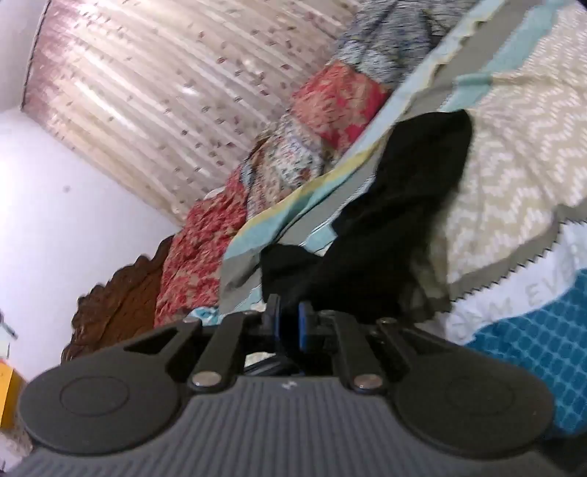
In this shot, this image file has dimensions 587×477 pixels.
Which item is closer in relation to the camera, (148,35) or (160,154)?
(148,35)

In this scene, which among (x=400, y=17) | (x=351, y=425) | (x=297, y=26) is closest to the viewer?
(x=351, y=425)

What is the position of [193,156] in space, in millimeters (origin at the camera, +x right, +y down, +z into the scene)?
(-571, -484, 1565)

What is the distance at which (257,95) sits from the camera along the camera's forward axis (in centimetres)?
128.7

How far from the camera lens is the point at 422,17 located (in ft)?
1.61

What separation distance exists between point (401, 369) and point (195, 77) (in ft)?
5.14

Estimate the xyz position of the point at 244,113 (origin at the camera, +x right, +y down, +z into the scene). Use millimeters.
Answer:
(-230, -651, 1357)

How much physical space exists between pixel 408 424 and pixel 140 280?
1460 mm

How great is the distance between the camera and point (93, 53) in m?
1.09

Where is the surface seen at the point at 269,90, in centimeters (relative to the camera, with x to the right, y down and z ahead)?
(-9.3, -74.1, 126.2)

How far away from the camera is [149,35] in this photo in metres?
1.07

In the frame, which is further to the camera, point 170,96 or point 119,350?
point 170,96

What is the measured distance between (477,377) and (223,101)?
153.0 cm

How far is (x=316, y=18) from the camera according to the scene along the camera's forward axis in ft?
3.23

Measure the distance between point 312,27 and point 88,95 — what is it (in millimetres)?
1454

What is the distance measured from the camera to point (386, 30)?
580mm

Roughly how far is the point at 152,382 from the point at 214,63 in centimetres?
150.3

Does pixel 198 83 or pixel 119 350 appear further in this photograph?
pixel 198 83

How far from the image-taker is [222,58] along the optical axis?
116.5cm

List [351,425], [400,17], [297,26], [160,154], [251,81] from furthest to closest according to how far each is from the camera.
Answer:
[160,154] > [251,81] > [297,26] > [400,17] > [351,425]

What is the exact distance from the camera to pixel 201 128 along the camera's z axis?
4.740ft

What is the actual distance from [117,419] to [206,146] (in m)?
1.64

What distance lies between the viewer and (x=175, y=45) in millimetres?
1122
